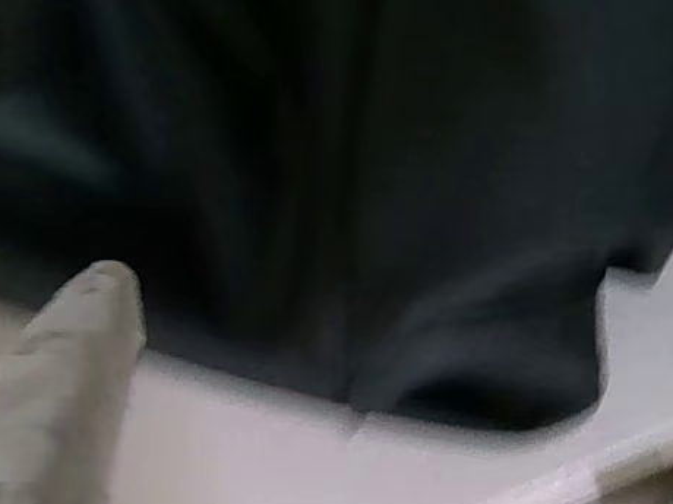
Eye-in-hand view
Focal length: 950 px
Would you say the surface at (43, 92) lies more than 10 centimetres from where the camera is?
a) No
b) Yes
b
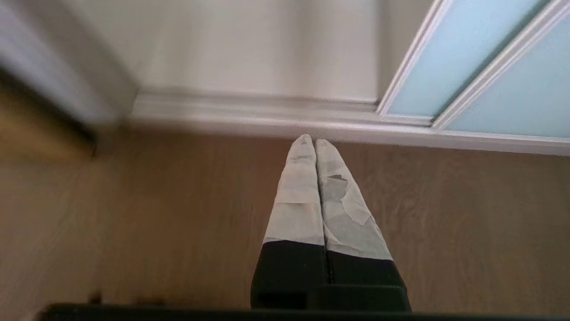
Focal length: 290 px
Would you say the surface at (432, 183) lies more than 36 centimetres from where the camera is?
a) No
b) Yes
b
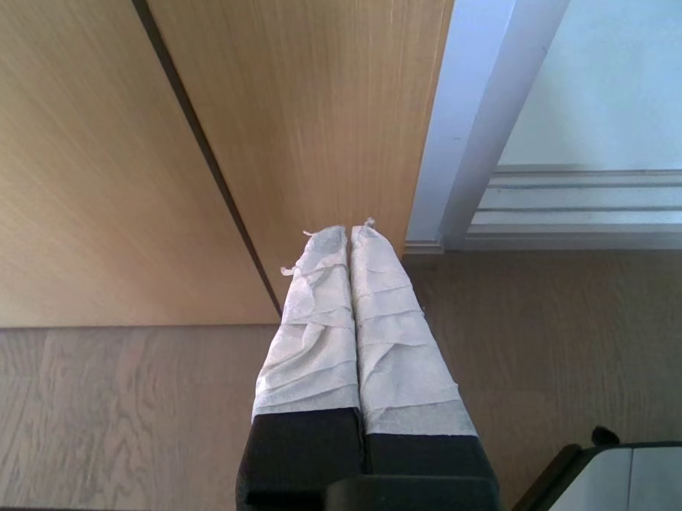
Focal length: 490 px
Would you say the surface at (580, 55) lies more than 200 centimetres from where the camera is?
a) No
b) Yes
a
